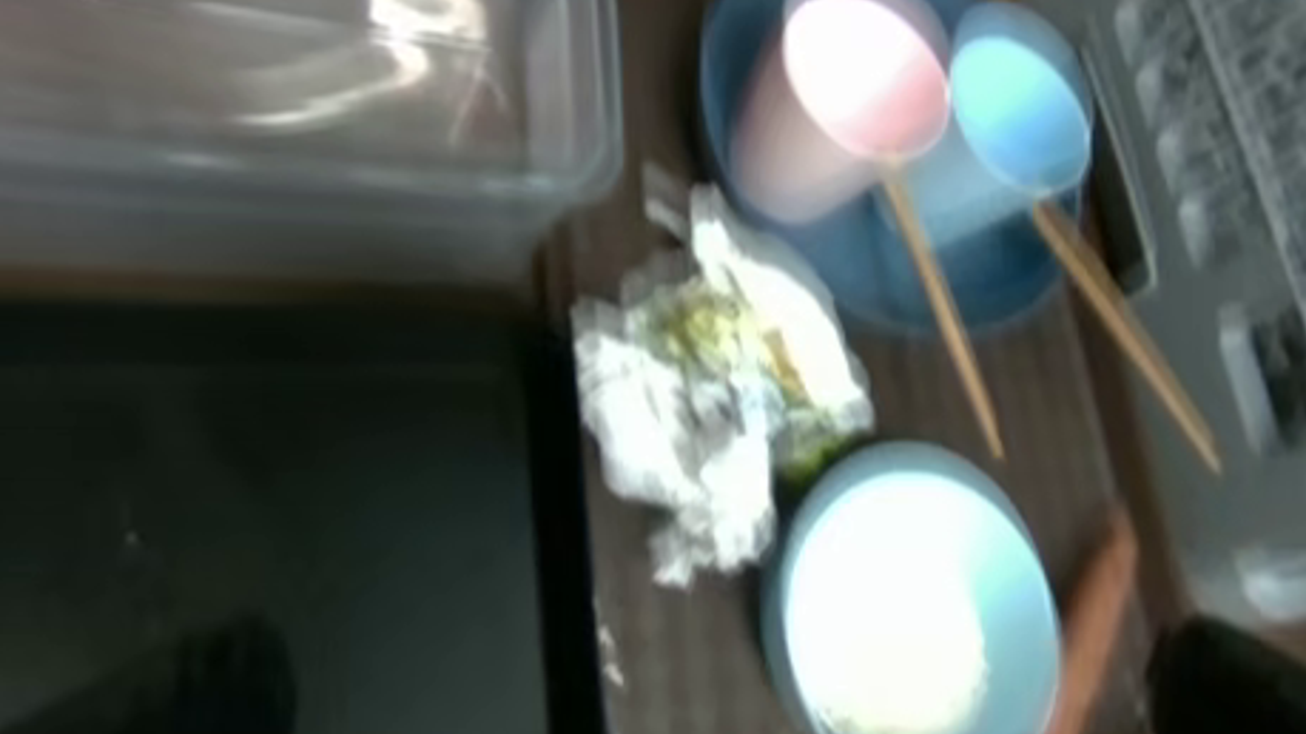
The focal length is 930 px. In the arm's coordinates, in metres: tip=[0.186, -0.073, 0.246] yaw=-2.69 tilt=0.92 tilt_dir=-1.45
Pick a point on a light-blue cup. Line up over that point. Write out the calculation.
Light-blue cup: pixel (900, 499)
Where the gripper would land: (420, 698)
Error right in the picture ≈ 0.174 m
Error up in the picture ≈ 0.078 m
Picture right, in the arm's axes = (cos(yaw), sin(yaw)) = (cos(-2.69), sin(-2.69)) = (-0.900, -0.436)
Picture up, in the arm's axes = (-sin(yaw), cos(yaw)) = (0.436, -0.900)
Move = error right × picture right + error up × picture up = 0.174 × (-0.900, -0.436) + 0.078 × (0.436, -0.900) = (-0.123, -0.146) m
New position = tip + move = (0.186, -0.073) + (-0.123, -0.146) = (0.063, -0.219) m
Distance to move = √((-0.123)² + (-0.146)²) = 0.191 m
Already lined up (within 0.02 m)? 0.191 ≥ 0.02, so no
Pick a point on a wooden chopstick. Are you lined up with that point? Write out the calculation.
Wooden chopstick: pixel (1071, 248)
Where the gripper would land: (420, 698)
Error right in the picture ≈ 0.258 m
Error up in the picture ≈ 0.197 m
Picture right, in the arm's axes = (cos(yaw), sin(yaw)) = (cos(-2.69), sin(-2.69)) = (-0.900, -0.436)
Picture up, in the arm's axes = (-sin(yaw), cos(yaw)) = (0.436, -0.900)
Move = error right × picture right + error up × picture up = 0.258 × (-0.900, -0.436) + 0.197 × (0.436, -0.900) = (-0.146, -0.290) m
New position = tip + move = (0.186, -0.073) + (-0.146, -0.290) = (0.040, -0.363) m
Distance to move = √((-0.146)² + (-0.290)²) = 0.325 m
Lined up (within 0.02 m)? 0.325 ≥ 0.02, so no
